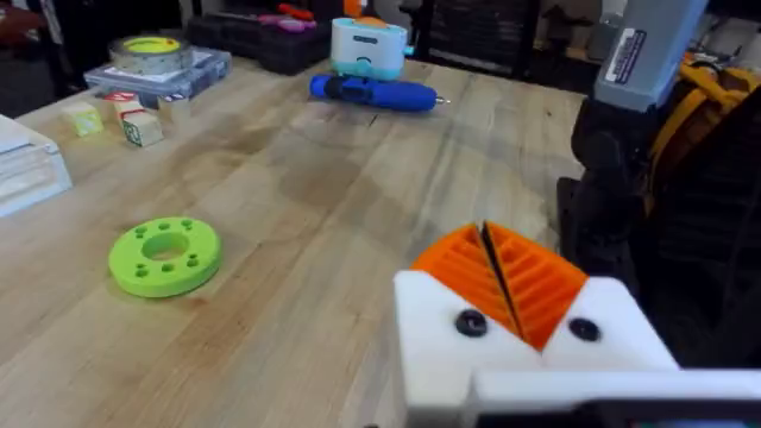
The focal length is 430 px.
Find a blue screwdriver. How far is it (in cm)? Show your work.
Pixel: (397, 95)
Endpoints: (310, 87), (447, 100)
Size in the image = √((447 - 310)² + (100 - 87)²) = 138 px
Physical size ≈ 23.3 cm
Distance from the camera = focal length · physical size / size in the image = 430 · 23.3 / 138 = 72.6 cm
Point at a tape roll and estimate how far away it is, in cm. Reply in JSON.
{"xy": [149, 55], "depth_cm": 62.5}
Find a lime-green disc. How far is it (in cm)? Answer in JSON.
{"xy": [164, 256], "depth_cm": 38.6}
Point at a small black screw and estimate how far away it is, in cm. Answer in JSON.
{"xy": [471, 326], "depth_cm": 11.0}
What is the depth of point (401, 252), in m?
0.433
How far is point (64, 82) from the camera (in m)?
2.364
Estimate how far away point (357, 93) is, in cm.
69.0
